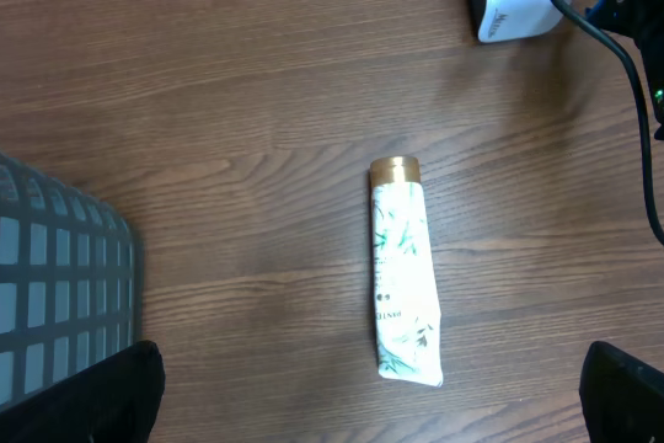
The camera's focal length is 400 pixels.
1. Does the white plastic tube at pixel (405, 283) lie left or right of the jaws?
Right.
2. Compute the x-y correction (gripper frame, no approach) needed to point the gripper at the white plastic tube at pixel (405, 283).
Right 0.036 metres; down 0.133 metres.
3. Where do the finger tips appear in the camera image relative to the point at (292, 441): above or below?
Above.
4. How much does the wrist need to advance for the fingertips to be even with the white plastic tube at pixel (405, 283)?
0.225 metres.
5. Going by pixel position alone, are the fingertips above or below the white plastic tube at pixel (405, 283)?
Below.
